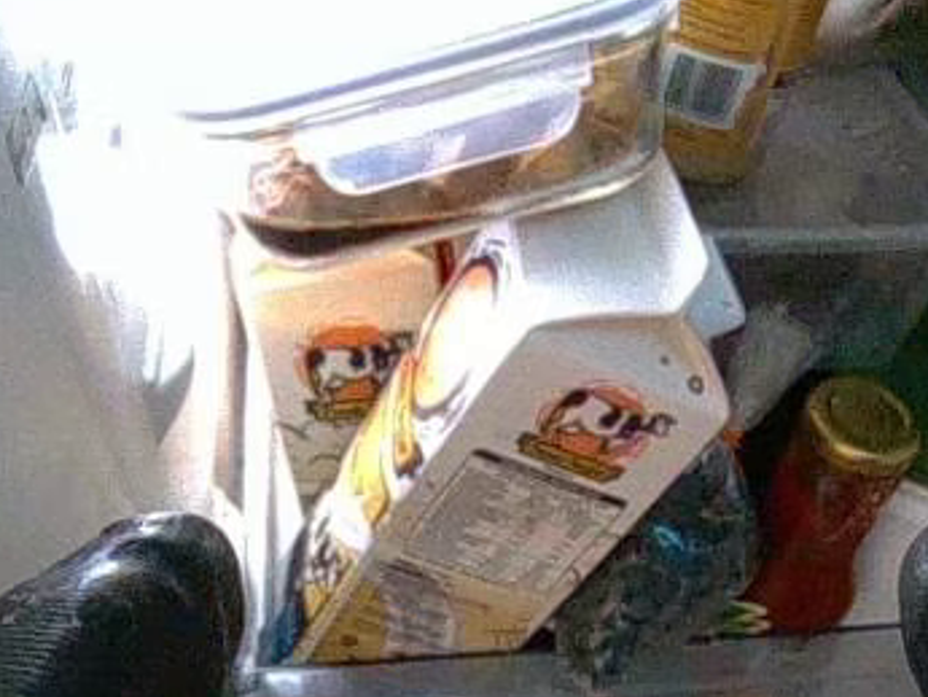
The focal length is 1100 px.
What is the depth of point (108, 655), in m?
0.075
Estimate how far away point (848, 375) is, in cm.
35.7
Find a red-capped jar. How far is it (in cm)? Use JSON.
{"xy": [851, 450], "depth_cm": 34.3}
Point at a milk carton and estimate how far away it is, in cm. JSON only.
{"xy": [552, 396], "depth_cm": 29.6}
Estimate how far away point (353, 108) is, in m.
0.259
